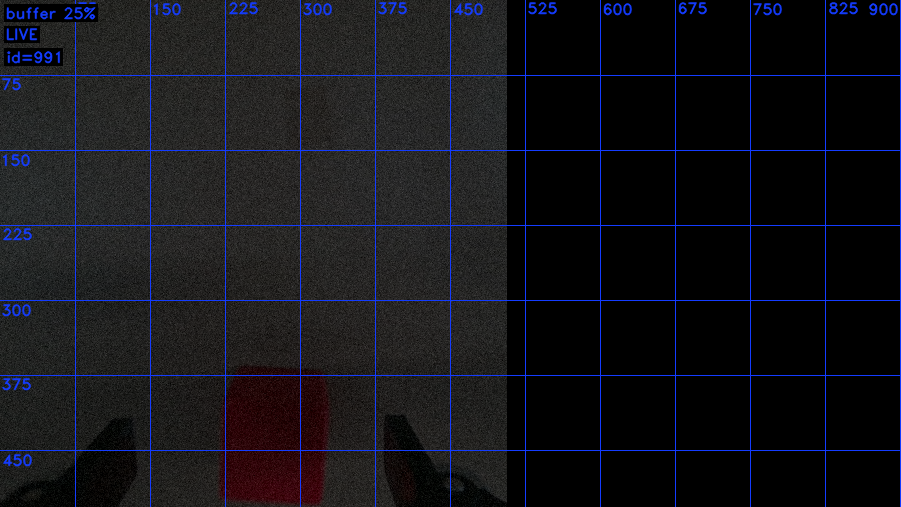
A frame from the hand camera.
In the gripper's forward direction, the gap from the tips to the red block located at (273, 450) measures 2.2 cm.
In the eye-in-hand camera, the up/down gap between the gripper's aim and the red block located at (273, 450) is 2.2 cm down.
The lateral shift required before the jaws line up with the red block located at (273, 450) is 0.4 cm right.
